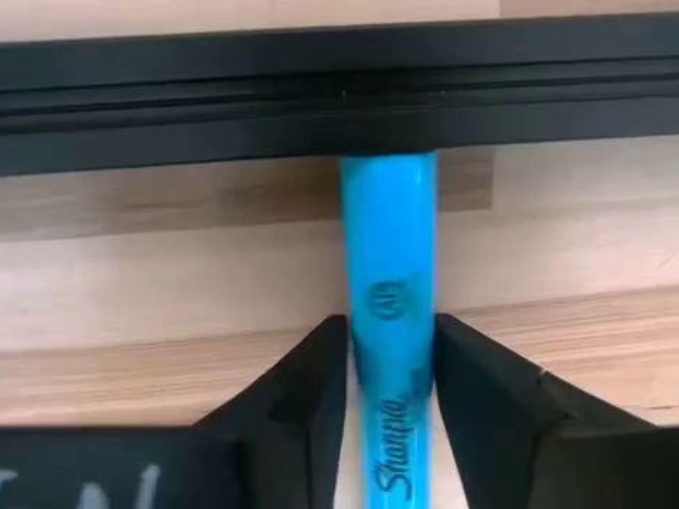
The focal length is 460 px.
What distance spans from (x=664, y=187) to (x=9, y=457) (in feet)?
0.400

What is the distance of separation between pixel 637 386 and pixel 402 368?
7.2cm

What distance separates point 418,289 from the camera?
87mm

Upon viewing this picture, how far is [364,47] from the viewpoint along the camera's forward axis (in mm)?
72

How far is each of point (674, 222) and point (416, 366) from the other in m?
0.070

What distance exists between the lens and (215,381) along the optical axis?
0.357 ft

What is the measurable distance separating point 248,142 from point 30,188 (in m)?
0.050

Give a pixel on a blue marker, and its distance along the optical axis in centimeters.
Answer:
(388, 225), 8.2 centimeters

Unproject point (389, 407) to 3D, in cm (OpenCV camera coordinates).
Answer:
(1.0, 3.2, 9.5)

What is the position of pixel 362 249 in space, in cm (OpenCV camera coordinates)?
(0.4, -0.1, 8.5)

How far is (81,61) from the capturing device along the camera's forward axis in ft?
0.229

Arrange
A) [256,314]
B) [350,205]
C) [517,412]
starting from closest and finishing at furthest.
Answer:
1. [517,412]
2. [350,205]
3. [256,314]

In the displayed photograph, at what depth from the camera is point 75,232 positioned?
0.095 m

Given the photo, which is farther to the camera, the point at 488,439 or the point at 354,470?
the point at 354,470

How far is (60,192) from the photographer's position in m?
0.093

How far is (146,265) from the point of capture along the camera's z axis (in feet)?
0.323

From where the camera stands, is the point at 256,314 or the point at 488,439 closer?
the point at 488,439

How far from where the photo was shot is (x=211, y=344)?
106mm
